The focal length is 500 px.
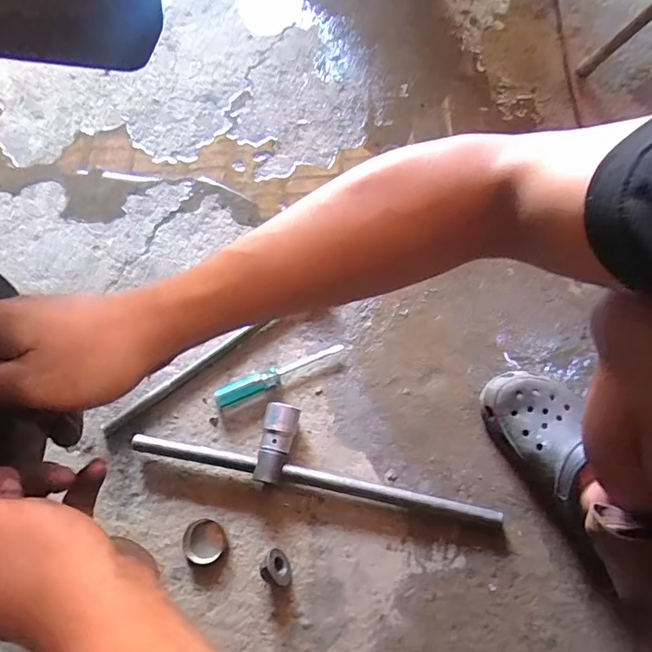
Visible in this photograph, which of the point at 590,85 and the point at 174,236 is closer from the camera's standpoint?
the point at 174,236

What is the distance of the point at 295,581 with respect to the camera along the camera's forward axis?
0.579 metres

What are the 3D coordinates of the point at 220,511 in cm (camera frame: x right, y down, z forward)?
(-13.1, 23.0, 61.5)

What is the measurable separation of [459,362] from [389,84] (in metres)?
0.510

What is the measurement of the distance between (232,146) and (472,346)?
19.95 inches

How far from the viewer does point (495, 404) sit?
0.622 m

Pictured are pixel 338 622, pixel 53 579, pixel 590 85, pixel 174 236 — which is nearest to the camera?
pixel 53 579

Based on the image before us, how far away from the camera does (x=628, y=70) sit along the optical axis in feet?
2.919

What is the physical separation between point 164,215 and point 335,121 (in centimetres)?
33.1

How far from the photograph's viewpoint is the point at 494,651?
56.2 cm

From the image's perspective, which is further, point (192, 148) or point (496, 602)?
point (192, 148)

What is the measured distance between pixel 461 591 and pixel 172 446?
15.33 inches

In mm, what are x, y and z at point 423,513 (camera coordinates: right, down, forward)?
(122, 234, 619)

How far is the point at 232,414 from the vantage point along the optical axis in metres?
0.657

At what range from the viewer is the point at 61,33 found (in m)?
0.392

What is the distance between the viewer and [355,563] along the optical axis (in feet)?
1.947

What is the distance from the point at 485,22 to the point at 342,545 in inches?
37.87

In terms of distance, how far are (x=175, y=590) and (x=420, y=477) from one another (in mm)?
323

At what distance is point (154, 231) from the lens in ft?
2.496

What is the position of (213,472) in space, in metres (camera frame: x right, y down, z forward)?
(-0.143, 0.187, 0.631)

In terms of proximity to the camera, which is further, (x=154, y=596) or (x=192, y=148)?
(x=192, y=148)

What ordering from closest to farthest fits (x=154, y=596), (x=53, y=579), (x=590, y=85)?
1. (x=53, y=579)
2. (x=154, y=596)
3. (x=590, y=85)

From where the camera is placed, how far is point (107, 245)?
750 mm
